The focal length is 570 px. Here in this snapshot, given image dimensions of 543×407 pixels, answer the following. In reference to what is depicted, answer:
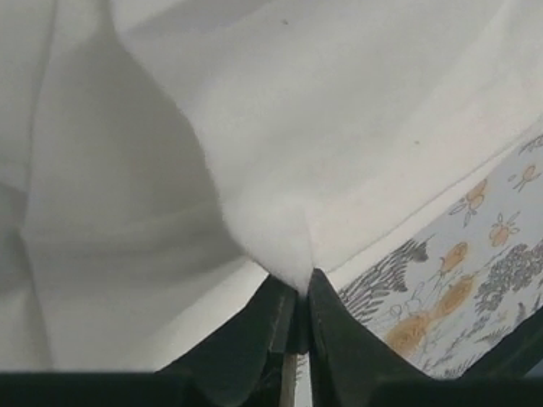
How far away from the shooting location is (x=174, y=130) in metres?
0.15

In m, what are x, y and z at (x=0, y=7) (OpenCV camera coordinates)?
(-0.052, -0.038, 0.112)

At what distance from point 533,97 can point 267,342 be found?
12.9cm

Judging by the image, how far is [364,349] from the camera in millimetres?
88

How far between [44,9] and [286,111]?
5.5cm

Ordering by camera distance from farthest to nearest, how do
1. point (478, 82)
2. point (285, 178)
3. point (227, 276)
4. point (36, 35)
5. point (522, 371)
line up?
point (522, 371)
point (227, 276)
point (478, 82)
point (285, 178)
point (36, 35)

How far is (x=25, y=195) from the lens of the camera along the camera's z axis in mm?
137

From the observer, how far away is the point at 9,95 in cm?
12.1

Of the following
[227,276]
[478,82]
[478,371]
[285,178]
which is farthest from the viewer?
[478,371]

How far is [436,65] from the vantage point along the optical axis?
149mm

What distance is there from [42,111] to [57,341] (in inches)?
2.89

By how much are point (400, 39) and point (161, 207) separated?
3.06 inches

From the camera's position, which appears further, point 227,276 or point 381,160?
point 227,276

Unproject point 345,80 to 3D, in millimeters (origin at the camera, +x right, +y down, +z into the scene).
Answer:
(18, -30, 137)

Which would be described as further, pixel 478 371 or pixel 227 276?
pixel 478 371

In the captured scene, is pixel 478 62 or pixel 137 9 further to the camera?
pixel 478 62

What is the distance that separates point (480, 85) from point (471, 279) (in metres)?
0.18

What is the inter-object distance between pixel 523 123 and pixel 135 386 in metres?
0.17

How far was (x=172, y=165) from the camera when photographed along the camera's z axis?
0.15m

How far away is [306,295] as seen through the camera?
11.8 centimetres

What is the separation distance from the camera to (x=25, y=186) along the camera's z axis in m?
0.14

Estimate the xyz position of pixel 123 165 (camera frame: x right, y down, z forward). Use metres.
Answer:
(-0.038, -0.010, 0.147)

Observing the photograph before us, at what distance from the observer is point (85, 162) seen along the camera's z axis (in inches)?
5.52
